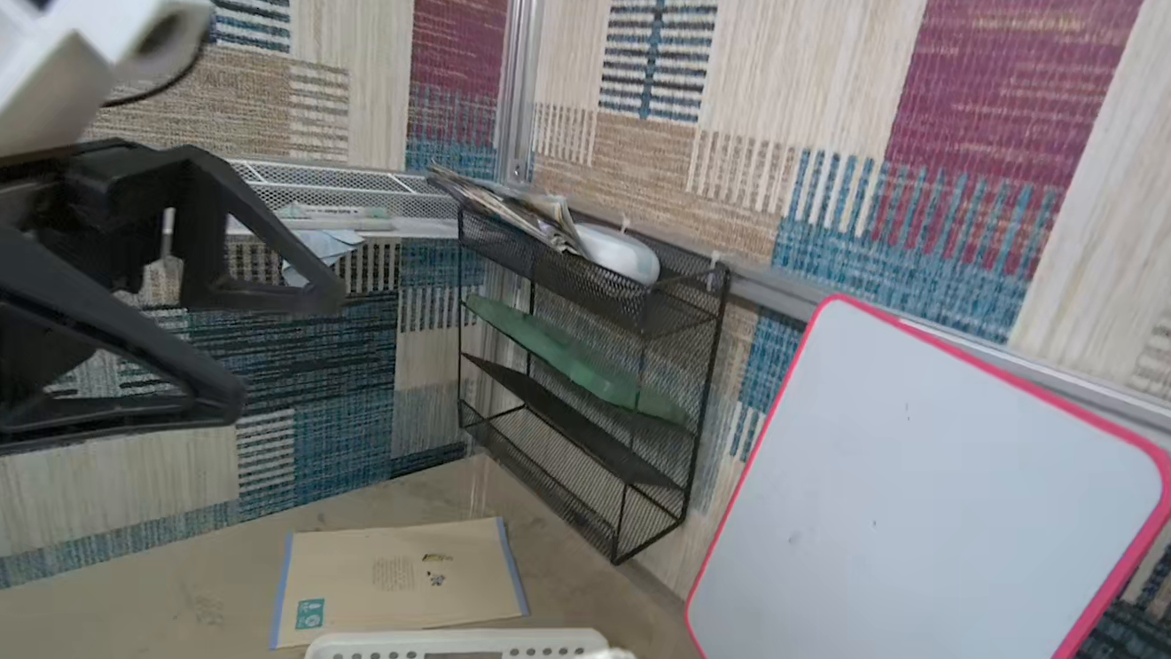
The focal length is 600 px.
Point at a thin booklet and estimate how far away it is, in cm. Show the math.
Location: (400, 583)
Opposite edges: (281, 592), (512, 561)
Size in the image = sqrt((512 - 281)^2 + (592 - 561)^2) = 233 px
True size: about 25.7 cm
Depth = focal length * true size / size in the image = 600 * 25.7 / 233 = 66.2 cm
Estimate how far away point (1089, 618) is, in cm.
31.5
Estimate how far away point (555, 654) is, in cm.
55.1
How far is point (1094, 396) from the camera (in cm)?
40.6
